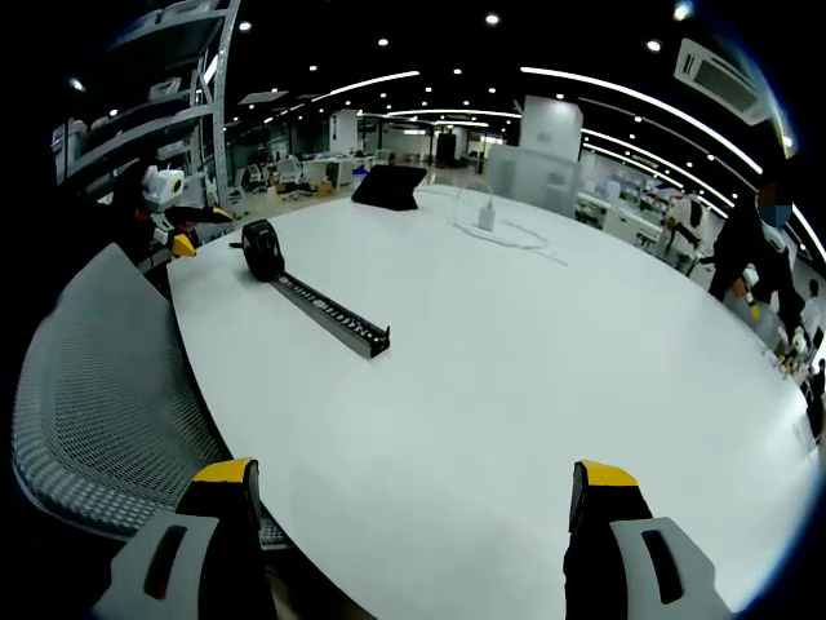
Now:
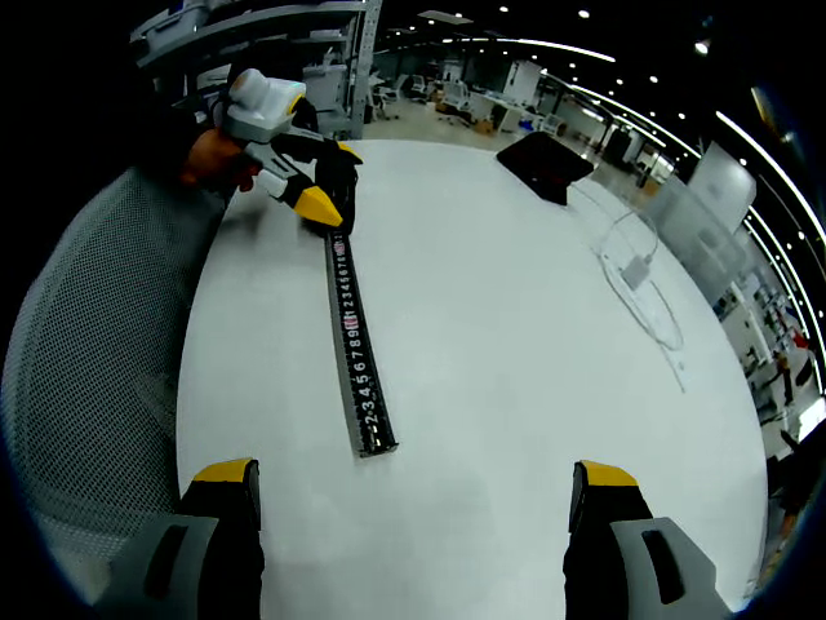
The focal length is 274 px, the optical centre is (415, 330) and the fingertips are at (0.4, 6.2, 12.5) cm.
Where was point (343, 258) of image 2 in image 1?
[291, 283]
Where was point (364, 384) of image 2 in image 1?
[349, 321]
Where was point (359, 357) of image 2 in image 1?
[337, 314]
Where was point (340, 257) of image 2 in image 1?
[288, 283]
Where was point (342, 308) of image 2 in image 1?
[310, 301]
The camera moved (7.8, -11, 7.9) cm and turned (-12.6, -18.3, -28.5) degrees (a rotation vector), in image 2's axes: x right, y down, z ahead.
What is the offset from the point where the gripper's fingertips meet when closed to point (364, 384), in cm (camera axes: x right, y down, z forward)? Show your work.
Same point in image 1: (349, 321)
Lens distortion: small
Without the rotation = (349, 321) rotated by (12.6, 18.3, 28.5) degrees = (461, 252)
Disparity in y = 252 - 384 = -132 px
Pixels from centre = 252 - 330 = -78 px
Depth = (focal length × move down - pixels from centre × move ahead) / disparity = (274 × (-11) - (-78) × 7.9) / (-132) = (-3014 - (-616.2)) / (-132) = -2397.8 / (-132) = 18.2 cm
Right of the camera = (x - centre x) × depth / focal length = (364 - 415) × 18.2 / 274 = -3.4 cm
Down from the camera = (y - centre y) × depth / focal length = (384 - 330) × 18.2 / 274 = 3.6 cm
From the fingertips = (right, down, depth) - fingertips = (-3.4, 3.6, 18.2) - (0.4, 6.2, 12.5) = (-3.8, -2.6, 5.7) cm
Between the fingers? no
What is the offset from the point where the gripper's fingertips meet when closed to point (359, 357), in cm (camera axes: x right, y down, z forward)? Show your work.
Same point in image 1: (337, 314)
Lens distortion: small
Without the rotation = (337, 314) rotated by (12.6, 18.3, 28.5) degrees = (454, 240)
Disparity in y = 240 - 357 = -117 px
Pixels from centre = 240 - 330 = -90 px
Depth = (focal length × move down - pixels from centre × move ahead) / disparity = (274 × (-11) - (-90) × 7.9) / (-117) = (-3014 - (-711)) / (-117) = -2303 / (-117) = 19.7 cm
Right of the camera = (x - centre x) × depth / focal length = (359 - 415) × 19.7 / 274 = -4.0 cm
Down from the camera = (y - centre y) × depth / focal length = (357 - 330) × 19.7 / 274 = 1.9 cm
From the fingertips = (right, down, depth) - fingertips = (-4.0, 1.9, 19.7) - (0.4, 6.2, 12.5) = (-4.4, -4.3, 7.2) cm
Between the fingers? no
